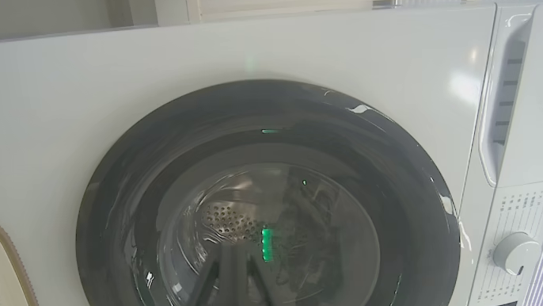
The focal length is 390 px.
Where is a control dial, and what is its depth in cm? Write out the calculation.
Position in the image: (515, 251)
Endpoints: (496, 245), (537, 261)
Size in the image = √((537 - 496)² + (261 - 245)²) = 44 px
Actual size ≈ 5.1 cm
Distance = focal length × actual size / size in the image = 390 × 5.1 / 44 = 45.2 cm
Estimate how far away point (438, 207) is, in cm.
42.0
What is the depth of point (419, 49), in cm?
38.2
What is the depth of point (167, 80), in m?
0.41
